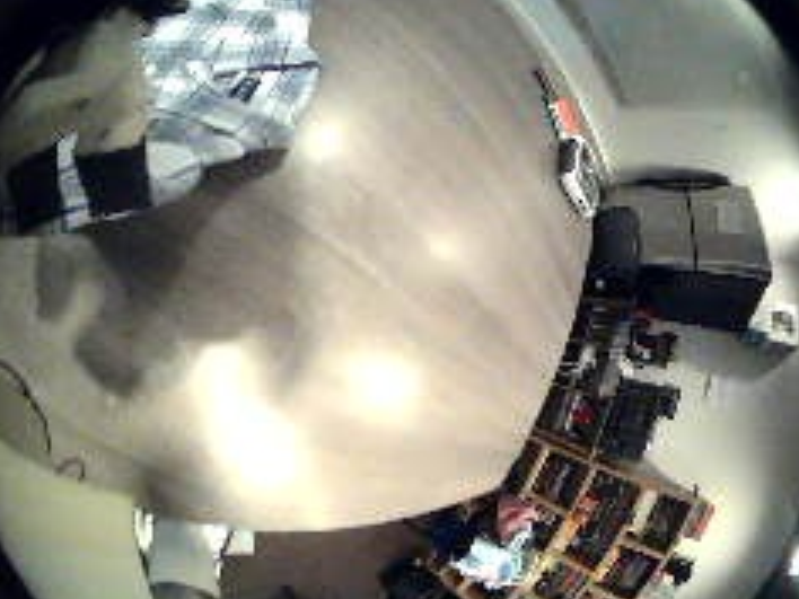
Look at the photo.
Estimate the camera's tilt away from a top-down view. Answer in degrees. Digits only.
34
